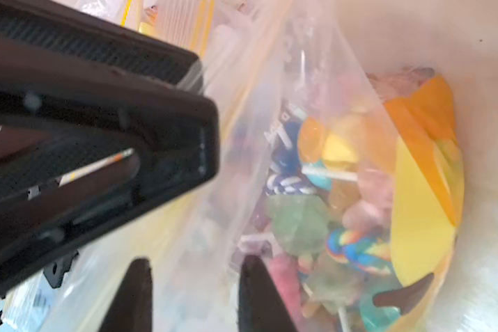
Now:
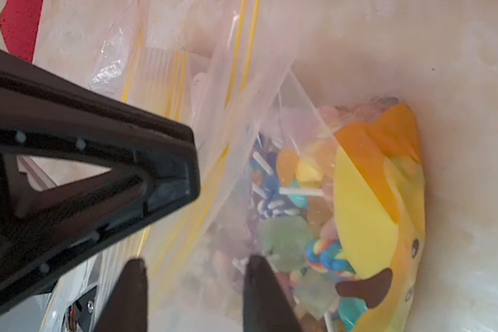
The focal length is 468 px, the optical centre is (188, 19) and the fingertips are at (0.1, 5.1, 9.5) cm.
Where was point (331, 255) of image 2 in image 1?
[359, 249]
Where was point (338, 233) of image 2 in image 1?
[382, 233]
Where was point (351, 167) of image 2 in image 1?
[408, 157]
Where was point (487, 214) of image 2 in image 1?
out of view
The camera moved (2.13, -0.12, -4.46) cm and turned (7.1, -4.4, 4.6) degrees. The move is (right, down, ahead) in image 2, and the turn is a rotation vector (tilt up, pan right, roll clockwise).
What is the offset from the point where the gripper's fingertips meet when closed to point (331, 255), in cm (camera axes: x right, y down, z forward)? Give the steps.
In image 1: (359, 249)
Lens distortion: small
Corrected for the turn = (359, 249) rotated by (-7.1, 4.4, -4.6) degrees = (438, 318)
Parallax in x = 438 - 331 = 107 px
Pixels from centre = 438 - 188 = 250 px
Depth = (focal length * move right - pixels from centre * move ahead) / parallax = (468 * 2.13 - 250 * (-4.46)) / 107 = (996.84 - (-1115)) / 107 = 2111.84 / 107 = 19.7 cm
Right of the camera: about 6.0 cm
Down from the camera: about 9.4 cm
From the fingertips = (right, down, depth) - fingertips = (6.0, 9.4, 19.7) - (0.1, 5.1, 9.5) = (5.9, 4.3, 10.2) cm
Would the fingertips close on that exact spot? no
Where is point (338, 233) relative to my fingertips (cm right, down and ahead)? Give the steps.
In image 1: (382, 233)
Lens distortion: small
Corrected for the turn = (382, 233) rotated by (-7.1, 4.4, -4.6) degrees = (462, 298)
Parallax in x = 462 - 338 = 124 px
Pixels from centre = 462 - 188 = 274 px
Depth = (focal length * move right - pixels from centre * move ahead) / parallax = (468 * 2.13 - 274 * (-4.46)) / 124 = (996.84 - (-1222.04)) / 124 = 2218.88 / 124 = 17.9 cm
Right of the camera: about 5.7 cm
Down from the camera: about 7.7 cm
From the fingertips = (right, down, depth) - fingertips = (5.7, 7.7, 17.9) - (0.1, 5.1, 9.5) = (5.6, 2.6, 8.4) cm
Would the fingertips close on that exact spot? no
